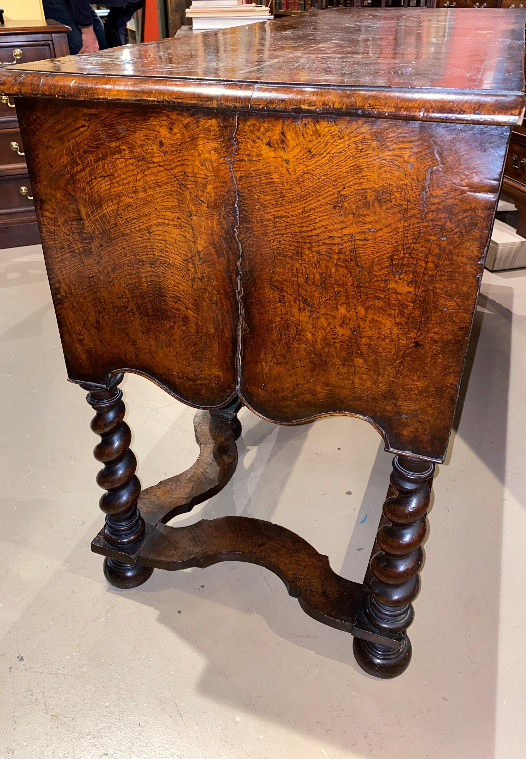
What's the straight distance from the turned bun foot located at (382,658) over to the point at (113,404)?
0.55 m

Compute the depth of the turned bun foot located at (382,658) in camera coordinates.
1.25 m

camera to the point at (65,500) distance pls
1.58 m

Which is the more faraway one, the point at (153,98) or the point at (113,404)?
the point at (113,404)

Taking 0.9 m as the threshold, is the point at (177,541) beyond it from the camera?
yep

